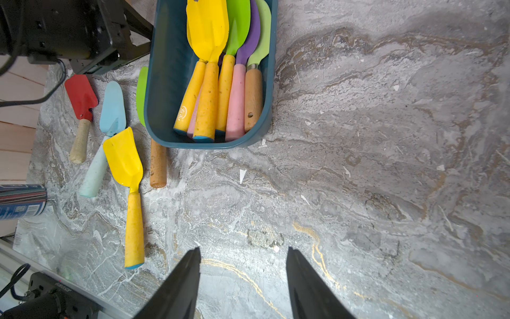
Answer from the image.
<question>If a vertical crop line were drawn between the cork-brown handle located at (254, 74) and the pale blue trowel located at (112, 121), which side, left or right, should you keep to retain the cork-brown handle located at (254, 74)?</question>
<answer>Right</answer>
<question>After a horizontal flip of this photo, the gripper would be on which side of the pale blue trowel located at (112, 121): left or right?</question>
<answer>Left</answer>
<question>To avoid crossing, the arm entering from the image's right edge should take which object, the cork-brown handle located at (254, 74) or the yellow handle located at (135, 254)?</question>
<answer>The cork-brown handle</answer>
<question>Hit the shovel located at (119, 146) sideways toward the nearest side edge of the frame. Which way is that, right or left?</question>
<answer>Left</answer>
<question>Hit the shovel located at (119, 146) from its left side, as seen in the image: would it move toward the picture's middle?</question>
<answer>Yes</answer>
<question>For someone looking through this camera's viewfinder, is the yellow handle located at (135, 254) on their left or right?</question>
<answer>Left</answer>
